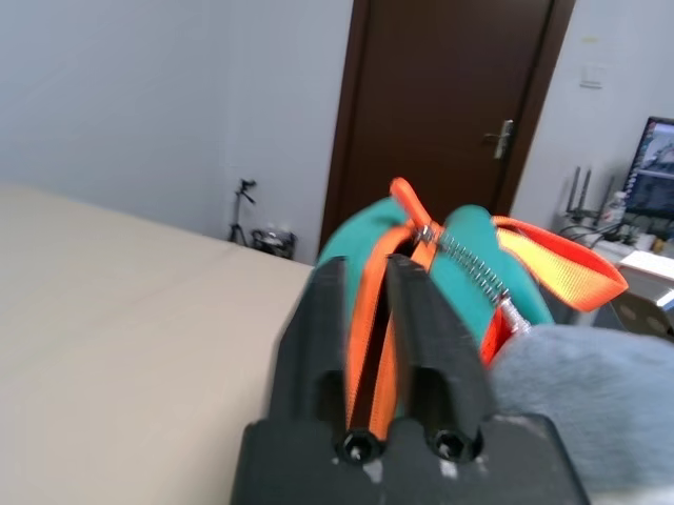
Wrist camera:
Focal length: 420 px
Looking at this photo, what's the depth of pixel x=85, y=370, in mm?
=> 414 mm
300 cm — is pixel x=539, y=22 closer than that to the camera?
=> Yes
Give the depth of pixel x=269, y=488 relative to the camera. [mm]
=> 68 mm
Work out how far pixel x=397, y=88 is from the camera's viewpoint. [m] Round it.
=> 2.13 m
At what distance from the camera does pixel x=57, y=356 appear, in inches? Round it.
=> 17 in
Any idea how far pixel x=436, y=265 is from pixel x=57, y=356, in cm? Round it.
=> 43 cm
